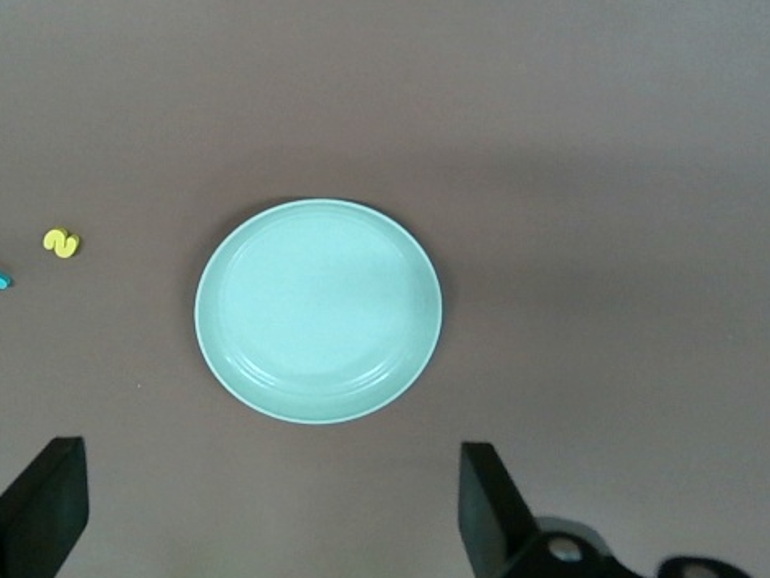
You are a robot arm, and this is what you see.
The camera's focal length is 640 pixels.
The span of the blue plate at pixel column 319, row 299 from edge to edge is 0.196 metres.
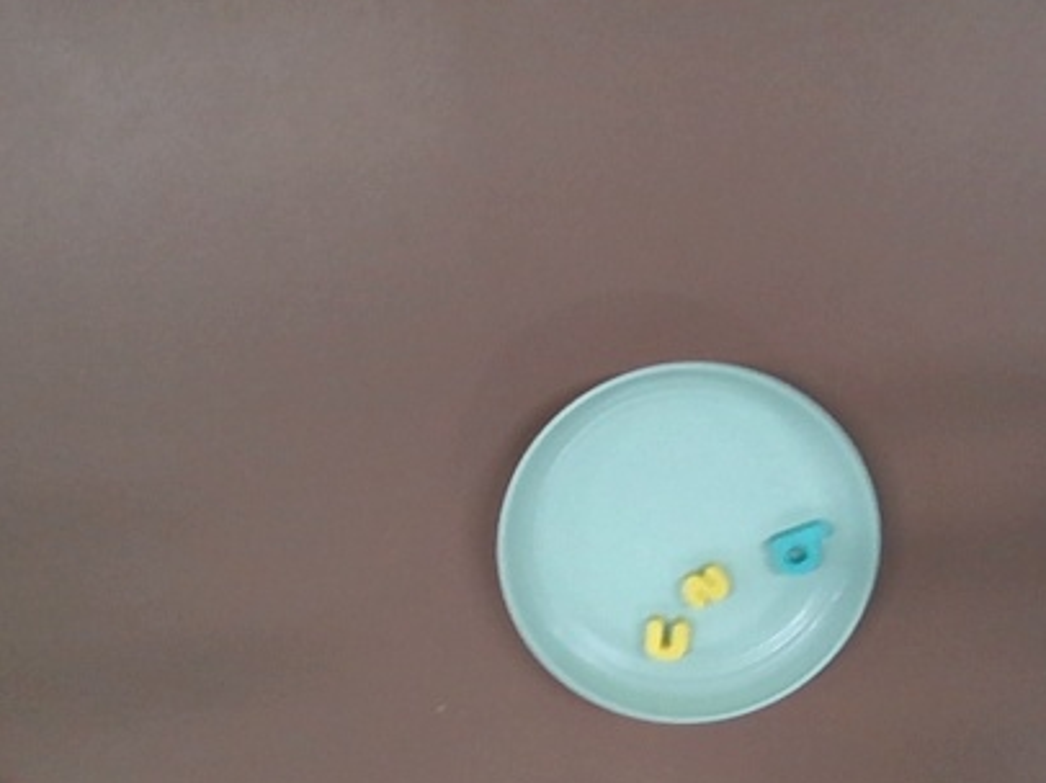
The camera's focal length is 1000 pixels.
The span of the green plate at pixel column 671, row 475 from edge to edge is 0.198 metres.
